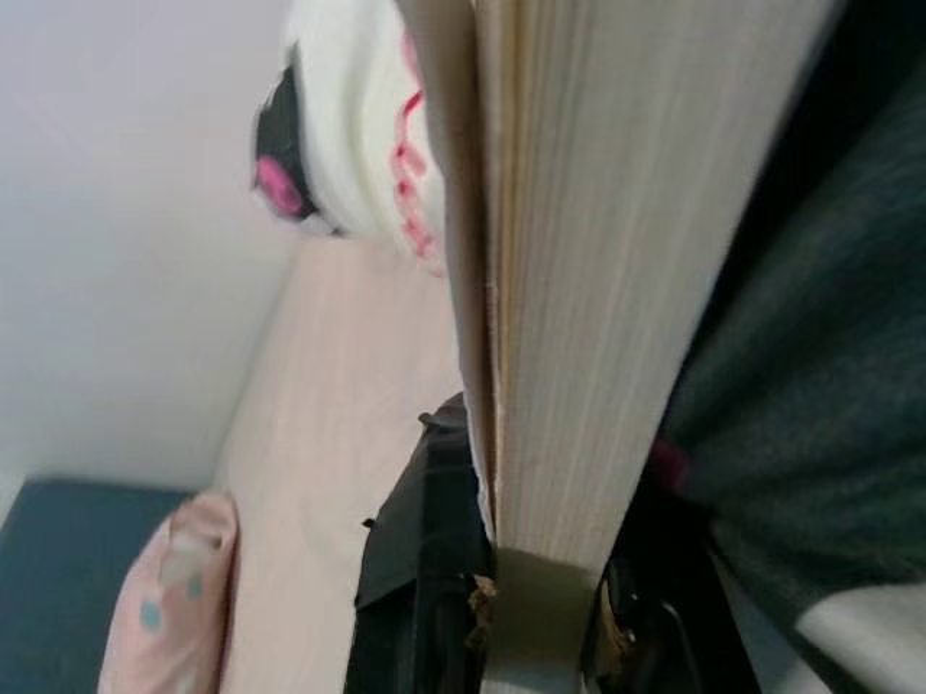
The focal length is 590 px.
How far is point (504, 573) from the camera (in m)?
0.064
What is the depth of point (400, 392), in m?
0.362
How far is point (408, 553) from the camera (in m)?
0.064
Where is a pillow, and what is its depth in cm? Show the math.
Location: (165, 642)
Edge pixels: (122, 588), (225, 602)
Size in the image = √((225 − 122)² + (602 − 588)²) = 104 px
True size ≈ 13.3 cm
Depth = focal length × true size / size in the image = 590 × 13.3 / 104 = 75.5 cm
